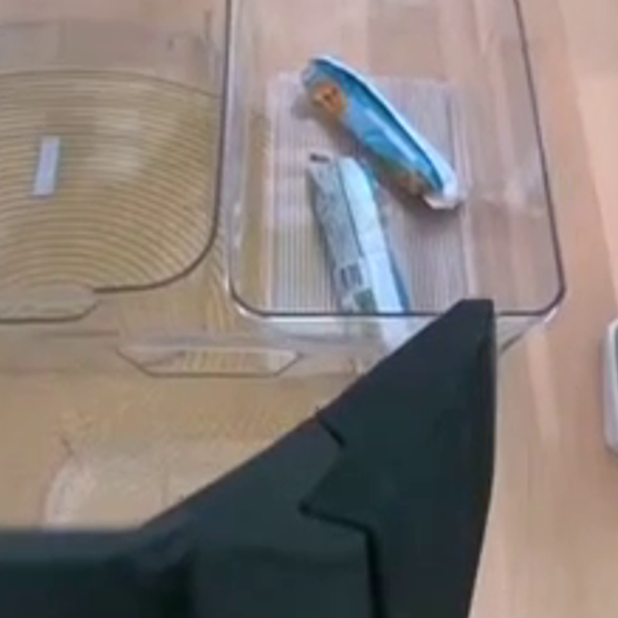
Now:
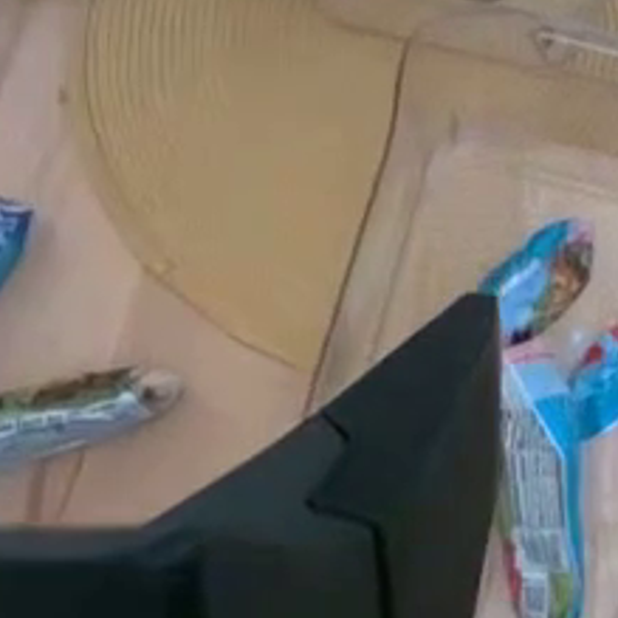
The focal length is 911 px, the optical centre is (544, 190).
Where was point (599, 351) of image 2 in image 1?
out of view
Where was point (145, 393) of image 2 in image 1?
out of view
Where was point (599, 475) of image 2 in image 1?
out of view
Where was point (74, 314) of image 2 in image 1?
out of view
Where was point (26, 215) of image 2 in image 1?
out of view
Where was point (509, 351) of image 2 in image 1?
out of view
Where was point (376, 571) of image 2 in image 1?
on the gripper
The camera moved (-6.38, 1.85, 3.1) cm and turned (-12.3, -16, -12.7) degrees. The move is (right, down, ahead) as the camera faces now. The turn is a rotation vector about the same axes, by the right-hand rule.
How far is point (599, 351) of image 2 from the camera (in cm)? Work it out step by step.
In image 1: out of view, so can't triangulate
Depth by eye ≈ 41.0 cm
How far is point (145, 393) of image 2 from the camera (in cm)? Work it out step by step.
In image 1: out of view, so can't triangulate
Depth by eye ≈ 38.7 cm
